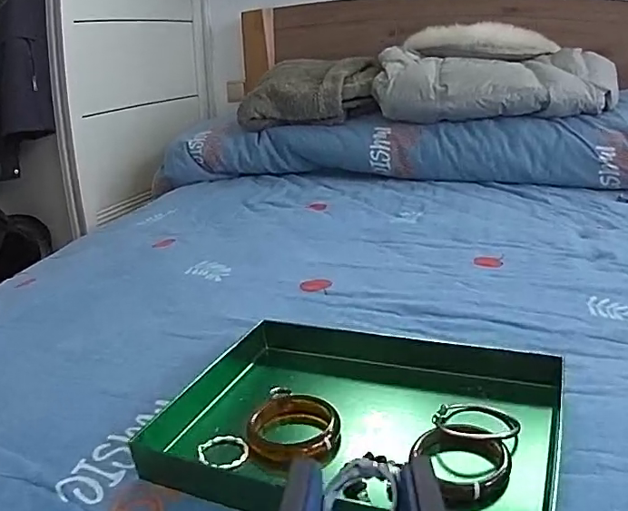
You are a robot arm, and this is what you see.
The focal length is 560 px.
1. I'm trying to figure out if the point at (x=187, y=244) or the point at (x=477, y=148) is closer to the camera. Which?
point at (x=187, y=244)
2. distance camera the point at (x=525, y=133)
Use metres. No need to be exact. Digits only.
1.2
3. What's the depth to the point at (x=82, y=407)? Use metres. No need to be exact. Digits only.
0.5
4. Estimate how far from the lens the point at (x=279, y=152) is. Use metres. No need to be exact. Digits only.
1.4
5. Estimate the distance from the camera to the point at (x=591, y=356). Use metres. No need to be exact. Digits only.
0.5
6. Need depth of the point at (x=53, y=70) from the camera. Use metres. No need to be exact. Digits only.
1.5
